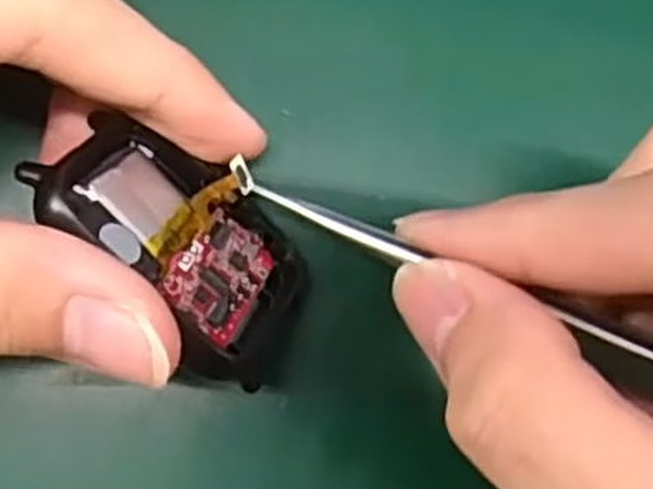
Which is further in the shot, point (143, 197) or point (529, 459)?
point (143, 197)

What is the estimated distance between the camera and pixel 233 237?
0.154 m

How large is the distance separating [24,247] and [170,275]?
27 millimetres

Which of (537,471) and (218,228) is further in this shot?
(218,228)

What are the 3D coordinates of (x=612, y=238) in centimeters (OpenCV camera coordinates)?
(4.0, -0.1, 11.6)

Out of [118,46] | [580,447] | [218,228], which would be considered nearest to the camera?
[580,447]

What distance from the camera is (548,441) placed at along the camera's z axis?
111 millimetres

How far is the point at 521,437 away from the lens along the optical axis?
11.2cm

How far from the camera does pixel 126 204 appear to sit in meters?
0.140

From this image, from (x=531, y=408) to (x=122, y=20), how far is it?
8.2 cm

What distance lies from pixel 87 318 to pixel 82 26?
42 mm

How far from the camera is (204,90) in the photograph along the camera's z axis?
144mm

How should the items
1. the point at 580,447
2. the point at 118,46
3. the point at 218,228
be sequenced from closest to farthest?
the point at 580,447 < the point at 118,46 < the point at 218,228

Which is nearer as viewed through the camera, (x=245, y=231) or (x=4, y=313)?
(x=4, y=313)

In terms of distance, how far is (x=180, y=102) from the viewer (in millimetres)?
141

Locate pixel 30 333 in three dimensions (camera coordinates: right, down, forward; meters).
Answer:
(-0.041, 0.012, 0.121)

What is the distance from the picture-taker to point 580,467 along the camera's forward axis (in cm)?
10.9

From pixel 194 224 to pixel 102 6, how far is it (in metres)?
0.039

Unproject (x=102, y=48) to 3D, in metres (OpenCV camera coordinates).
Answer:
(-0.033, -0.029, 0.129)

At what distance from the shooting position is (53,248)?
119 millimetres

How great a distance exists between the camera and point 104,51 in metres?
0.129

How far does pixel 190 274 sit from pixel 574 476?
6.9cm
